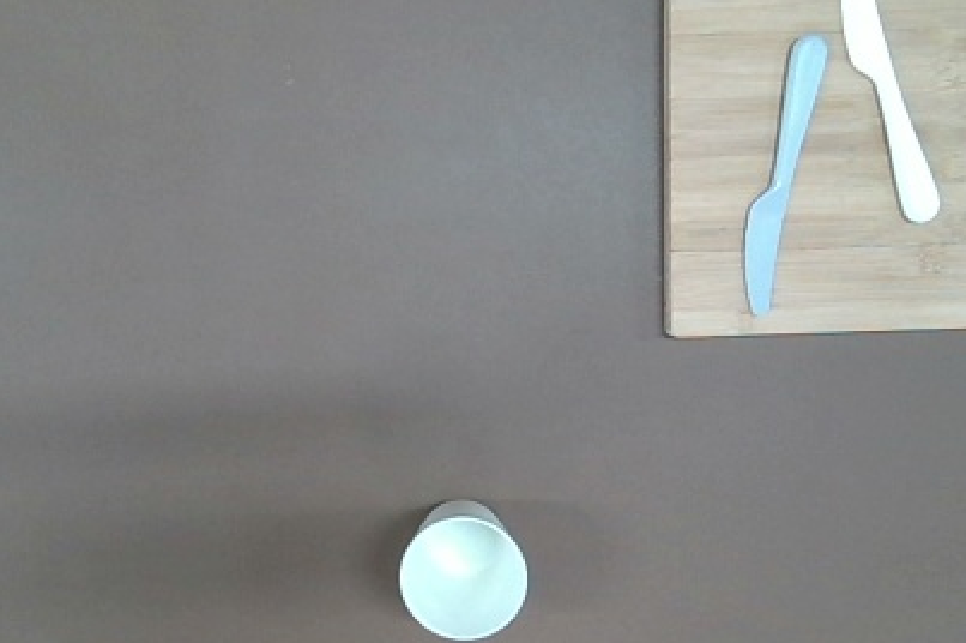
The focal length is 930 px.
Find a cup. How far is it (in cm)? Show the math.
Pixel: (461, 567)
Endpoints: (418, 620), (508, 530)
Apparent size = √((508 - 418)² + (620 - 530)²) = 127 px
True size ≈ 7.7 cm
Depth = focal length · true size / apparent size = 930 · 7.7 / 127 = 56.4 cm
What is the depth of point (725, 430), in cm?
62.1
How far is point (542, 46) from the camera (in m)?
0.58
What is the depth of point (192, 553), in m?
0.64
